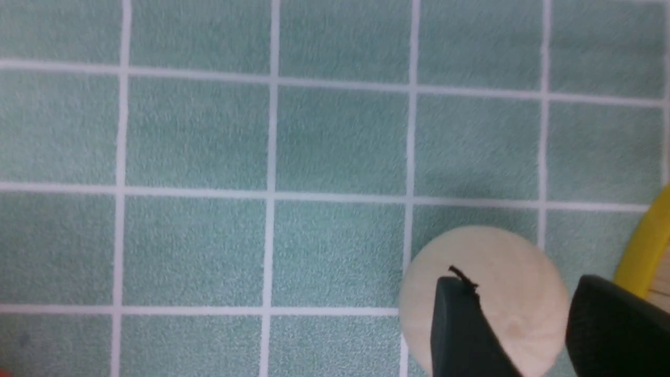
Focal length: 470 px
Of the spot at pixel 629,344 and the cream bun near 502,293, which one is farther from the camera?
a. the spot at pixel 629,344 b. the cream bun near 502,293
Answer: b
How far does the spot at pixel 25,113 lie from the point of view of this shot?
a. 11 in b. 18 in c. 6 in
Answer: c
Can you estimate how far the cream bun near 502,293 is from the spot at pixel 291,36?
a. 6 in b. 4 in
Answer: b
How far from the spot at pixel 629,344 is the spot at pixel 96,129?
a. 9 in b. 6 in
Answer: b
